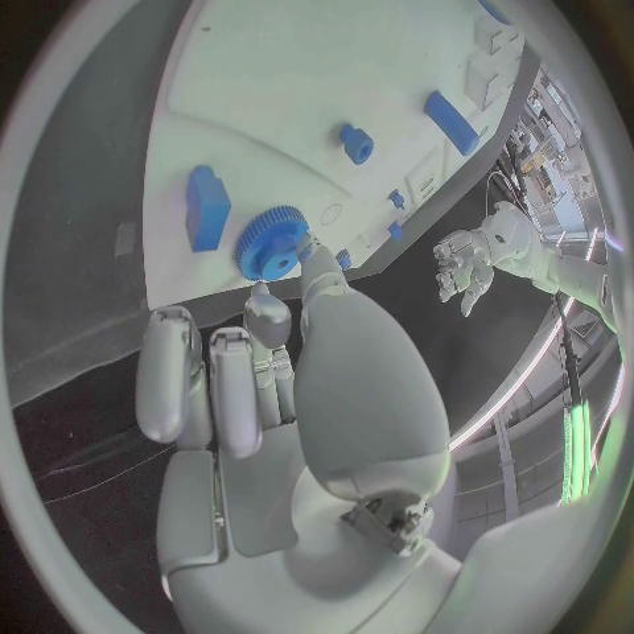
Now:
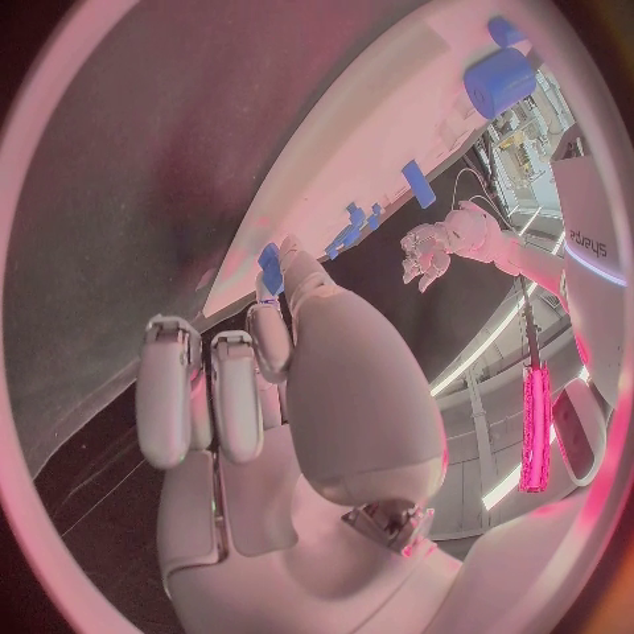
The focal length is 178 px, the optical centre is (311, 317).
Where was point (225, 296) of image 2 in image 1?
[175, 282]
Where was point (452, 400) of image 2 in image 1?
[479, 448]
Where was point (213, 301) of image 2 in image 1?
[155, 284]
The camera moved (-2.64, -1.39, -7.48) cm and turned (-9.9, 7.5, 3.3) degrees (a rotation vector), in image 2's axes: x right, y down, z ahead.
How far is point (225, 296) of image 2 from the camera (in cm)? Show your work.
In image 1: (175, 282)
Lens distortion: too large to triangulate
Depth ≈ 16.1 cm
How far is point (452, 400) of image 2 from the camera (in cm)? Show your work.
In image 1: (479, 448)
Lens distortion: too large to triangulate
Depth ≈ 204.4 cm
